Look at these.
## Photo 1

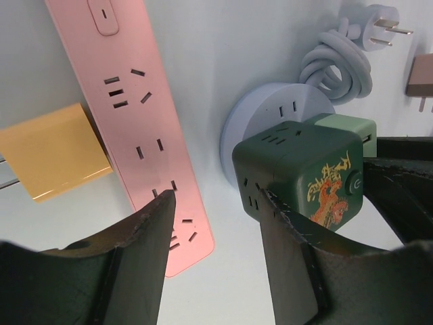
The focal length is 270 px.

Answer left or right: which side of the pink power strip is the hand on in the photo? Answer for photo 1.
Right.
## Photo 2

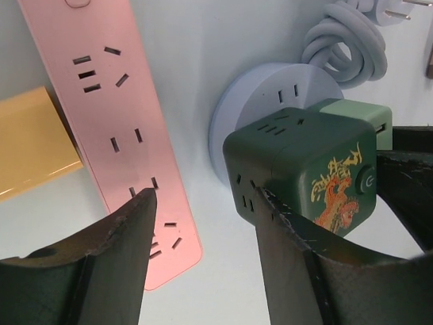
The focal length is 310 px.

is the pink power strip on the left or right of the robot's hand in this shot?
Left.
